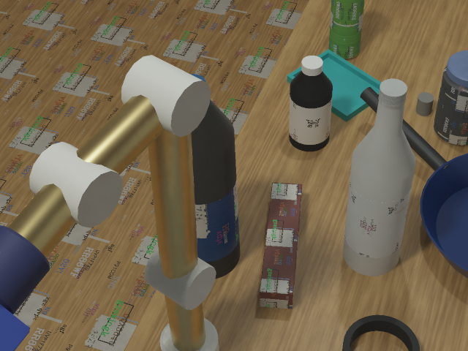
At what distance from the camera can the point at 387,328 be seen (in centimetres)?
107.3

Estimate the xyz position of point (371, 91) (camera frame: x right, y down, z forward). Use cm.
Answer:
(20.6, -12.6, 127.8)

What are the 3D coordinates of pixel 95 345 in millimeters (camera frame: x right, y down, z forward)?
(-291, 357, 1792)

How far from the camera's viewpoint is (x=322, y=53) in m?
1.436

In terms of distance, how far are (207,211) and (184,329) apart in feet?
0.478

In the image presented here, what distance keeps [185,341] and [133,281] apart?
0.904m

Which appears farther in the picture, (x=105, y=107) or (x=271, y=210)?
(x=105, y=107)

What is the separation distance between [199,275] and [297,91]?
0.404 metres

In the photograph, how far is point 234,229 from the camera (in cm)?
110.3

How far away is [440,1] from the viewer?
154.3 cm

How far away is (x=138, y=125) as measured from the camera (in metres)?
0.738

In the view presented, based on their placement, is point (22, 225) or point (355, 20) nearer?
point (22, 225)

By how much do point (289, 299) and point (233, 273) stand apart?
0.315 feet

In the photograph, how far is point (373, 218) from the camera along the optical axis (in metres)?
1.053

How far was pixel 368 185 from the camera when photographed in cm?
101.6

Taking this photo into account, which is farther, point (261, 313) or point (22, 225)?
point (261, 313)

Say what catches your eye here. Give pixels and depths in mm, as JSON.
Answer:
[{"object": "bottle", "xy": [379, 188], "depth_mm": 1011}, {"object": "cap", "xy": [424, 104], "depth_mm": 1325}]

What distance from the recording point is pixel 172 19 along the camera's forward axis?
2543 mm
